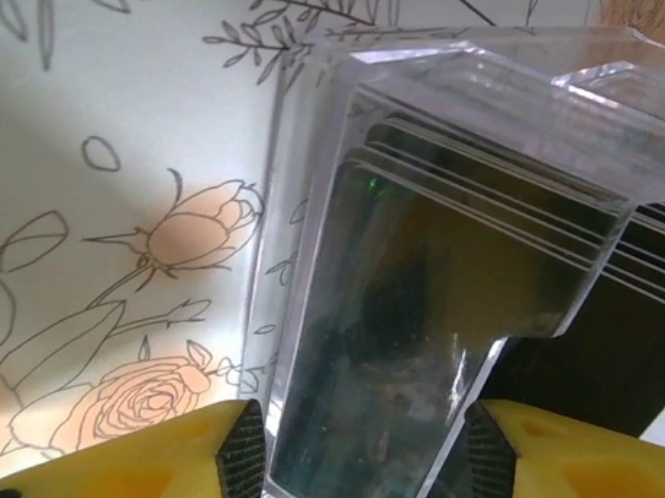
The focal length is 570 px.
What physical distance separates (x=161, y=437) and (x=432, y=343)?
0.040 meters

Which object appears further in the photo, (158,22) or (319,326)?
(319,326)

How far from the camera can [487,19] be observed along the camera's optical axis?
3.88 inches

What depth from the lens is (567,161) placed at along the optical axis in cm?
7.0

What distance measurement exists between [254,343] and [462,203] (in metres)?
0.059

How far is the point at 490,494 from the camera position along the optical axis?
0.270 feet

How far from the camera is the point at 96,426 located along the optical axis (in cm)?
10.3

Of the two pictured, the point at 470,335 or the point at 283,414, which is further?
the point at 283,414

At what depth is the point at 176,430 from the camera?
0.264 ft

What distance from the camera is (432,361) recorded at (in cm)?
8.7

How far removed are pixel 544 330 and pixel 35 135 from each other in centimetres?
6.7

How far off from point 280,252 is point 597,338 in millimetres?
55

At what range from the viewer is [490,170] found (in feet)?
0.234

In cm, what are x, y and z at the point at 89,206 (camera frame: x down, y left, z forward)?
(-0.6, 3.2, 7.5)

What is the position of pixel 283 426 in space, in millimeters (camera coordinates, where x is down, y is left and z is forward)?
(36, 10, 119)

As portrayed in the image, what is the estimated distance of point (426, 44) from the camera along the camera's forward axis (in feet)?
0.304

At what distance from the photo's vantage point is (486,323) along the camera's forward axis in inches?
3.10

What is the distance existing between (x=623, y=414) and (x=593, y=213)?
0.031 metres

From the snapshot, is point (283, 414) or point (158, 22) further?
point (283, 414)

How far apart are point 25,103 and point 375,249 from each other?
0.049 meters

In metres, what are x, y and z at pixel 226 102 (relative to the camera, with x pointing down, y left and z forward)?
(-0.020, 0.015, 0.078)
